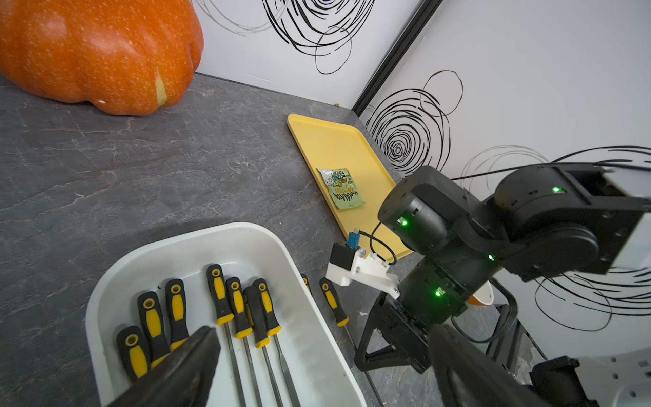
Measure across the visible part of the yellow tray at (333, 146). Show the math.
True size ≈ 29.6 cm
Opposite edges: (324, 121), (376, 224)
Apparent size = √((376 - 324)² + (224 - 121)²) = 115 px
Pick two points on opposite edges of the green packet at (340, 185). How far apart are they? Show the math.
True size ≈ 9.1 cm
Opposite edges: (332, 169), (352, 207)
Apparent size = √((352 - 332)² + (207 - 169)²) = 43 px
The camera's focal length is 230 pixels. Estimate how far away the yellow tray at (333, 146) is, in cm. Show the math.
Distance = focal length · true size / apparent size = 230 · 29.6 / 115 = 59.2 cm
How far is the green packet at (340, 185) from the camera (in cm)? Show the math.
Distance = focal length · true size / apparent size = 230 · 9.1 / 43 = 48.7 cm
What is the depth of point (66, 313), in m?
0.19
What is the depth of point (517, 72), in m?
0.54
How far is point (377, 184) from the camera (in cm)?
58.8
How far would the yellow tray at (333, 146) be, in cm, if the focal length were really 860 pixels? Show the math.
Distance = focal length · true size / apparent size = 860 · 29.6 / 115 = 221.4 cm
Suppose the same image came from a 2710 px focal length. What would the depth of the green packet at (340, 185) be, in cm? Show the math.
Distance = focal length · true size / apparent size = 2710 · 9.1 / 43 = 573.5 cm
